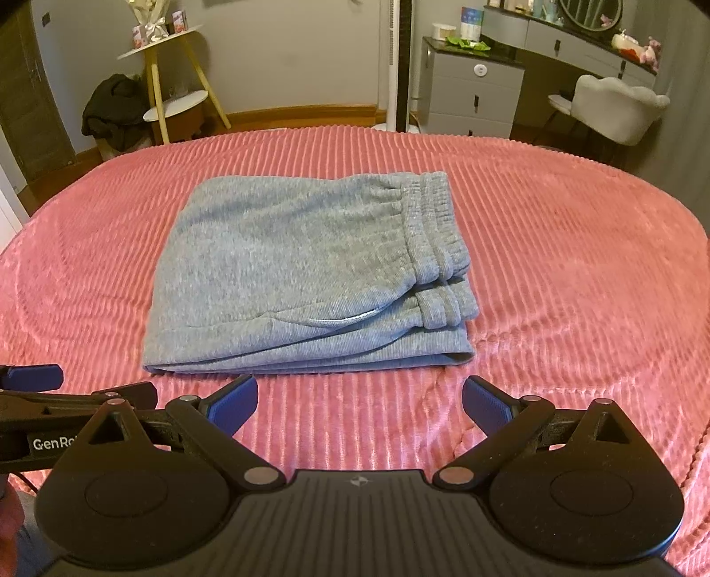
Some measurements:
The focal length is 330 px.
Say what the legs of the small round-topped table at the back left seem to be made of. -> Light-coloured wood
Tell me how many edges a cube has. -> A cube has twelve edges.
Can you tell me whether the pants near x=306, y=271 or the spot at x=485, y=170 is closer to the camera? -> the pants near x=306, y=271
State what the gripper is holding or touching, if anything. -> The gripper is open and doesn't appear to be holding anything.
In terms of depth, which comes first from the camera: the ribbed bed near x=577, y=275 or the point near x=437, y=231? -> the point near x=437, y=231
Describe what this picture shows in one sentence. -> A folded grey garment lies on a pink ribbed cover in front of an open black gripper, with a vanity, a pale chair and a small table in the background.
